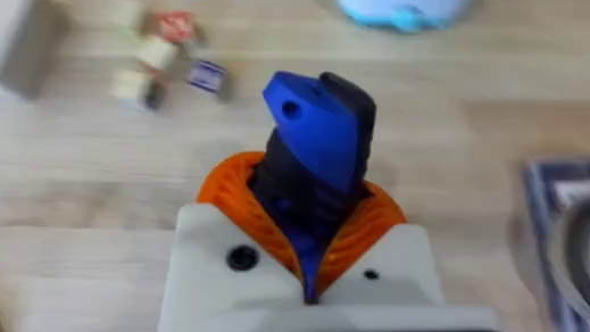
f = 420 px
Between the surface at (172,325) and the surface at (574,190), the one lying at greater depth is the surface at (574,190).
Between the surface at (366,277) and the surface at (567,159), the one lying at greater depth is the surface at (567,159).
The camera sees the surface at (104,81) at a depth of 45 centimetres.
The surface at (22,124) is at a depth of 44 centimetres.
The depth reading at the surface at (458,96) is 44 centimetres.
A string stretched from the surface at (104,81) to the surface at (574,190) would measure 49 centimetres.
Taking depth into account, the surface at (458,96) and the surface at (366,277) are 36 centimetres apart.
